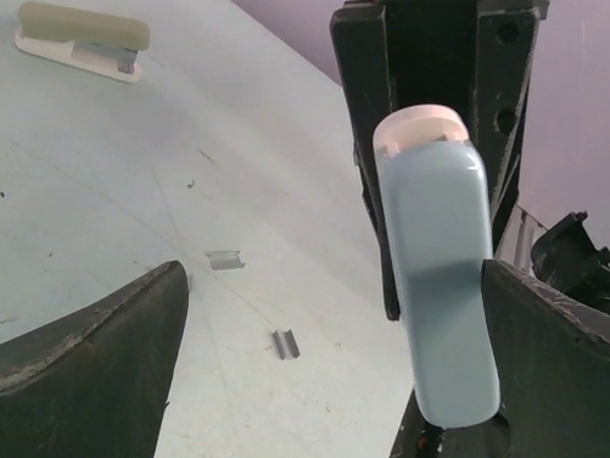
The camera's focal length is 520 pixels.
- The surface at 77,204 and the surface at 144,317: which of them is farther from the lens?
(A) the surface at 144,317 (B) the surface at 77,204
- B
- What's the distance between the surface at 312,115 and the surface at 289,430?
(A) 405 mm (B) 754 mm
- A
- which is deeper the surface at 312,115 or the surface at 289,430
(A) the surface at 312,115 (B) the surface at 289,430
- A
